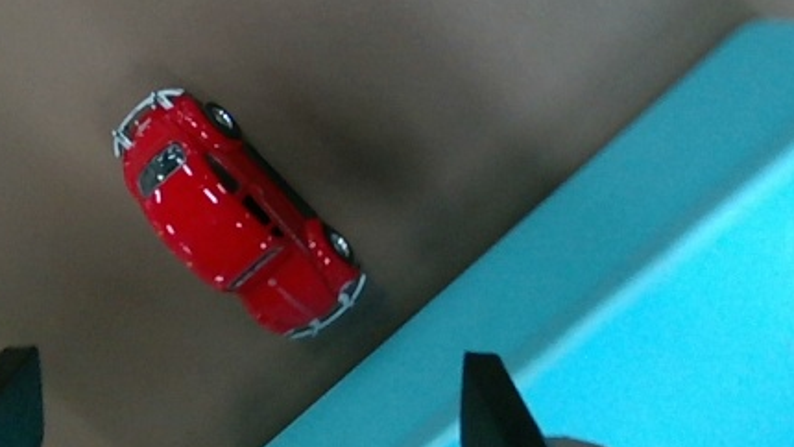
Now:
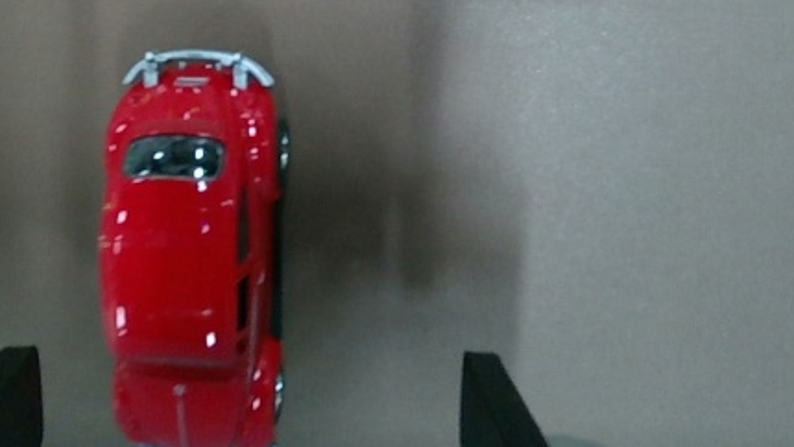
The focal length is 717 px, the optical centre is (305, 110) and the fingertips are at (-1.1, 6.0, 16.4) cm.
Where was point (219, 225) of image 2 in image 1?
[208, 179]
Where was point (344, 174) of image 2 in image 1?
[270, 100]
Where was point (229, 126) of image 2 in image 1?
[178, 132]
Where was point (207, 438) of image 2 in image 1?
[315, 298]
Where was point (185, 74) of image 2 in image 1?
[140, 125]
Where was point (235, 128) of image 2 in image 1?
[182, 131]
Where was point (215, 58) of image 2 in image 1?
[145, 104]
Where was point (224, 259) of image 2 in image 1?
[224, 196]
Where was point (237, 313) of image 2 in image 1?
[258, 215]
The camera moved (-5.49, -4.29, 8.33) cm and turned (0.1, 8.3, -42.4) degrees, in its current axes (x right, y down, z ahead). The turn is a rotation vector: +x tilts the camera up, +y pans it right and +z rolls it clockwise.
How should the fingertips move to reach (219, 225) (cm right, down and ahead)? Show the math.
Match in image 1: (208, 179)
Lens distortion: small
With the camera's turn undone = (208, 179) rotated by (-0.1, -8.3, 42.4) degrees = (86, 59)
Shift in y = 59 - 225 = -166 px
Pixels from centre = 59 - 110 = -51 px
Depth = (focal length * move down - pixels from centre * move ahead) / shift = (717 * (-4.29) - (-51) * 8.33) / (-166) = (-3075.93 - (-424.83)) / (-166) = -2651.1 / (-166) = 16.0 cm
Right of the camera = (x - centre x) * depth / focal length = (219 - 305) * 16.0 / 717 = -1.9 cm
Down from the camera = (y - centre y) * depth / focal length = (225 - 110) * 16.0 / 717 = 2.6 cm
From the fingertips = (right, down, depth) - fingertips = (-1.9, 2.6, 16.0) - (-1.1, 6.0, 16.4) = (-0.8, -3.4, -0.4) cm
If I closed now, would that point be between the fingertips? no
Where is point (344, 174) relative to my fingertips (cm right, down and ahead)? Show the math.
Match in image 1: (270, 100)
Lens distortion: small
With the camera's turn undone = (270, 100) rotated by (-0.1, -8.3, 42.4) degrees = (190, 43)
Shift in x = 190 - 344 = -154 px
Pixels from centre = 190 - 305 = -115 px
Depth = (focal length * move right - pixels from centre * move ahead) / shift = (717 * (-5.49) - (-115) * 8.33) / (-154) = (-3936.33 - (-957.95)) / (-154) = -2978.38 / (-154) = 19.3 cm
Right of the camera = (x - centre x) * depth / focal length = (344 - 305) * 19.3 / 717 = 1.0 cm
Down from the camera = (y - centre y) * depth / focal length = (174 - 110) * 19.3 / 717 = 1.7 cm
From the fingertips = (right, down, depth) - fingertips = (1.0, 1.7, 19.3) - (-1.1, 6.0, 16.4) = (2.1, -4.3, 2.9) cm
If I closed now, would that point be between the fingertips? no
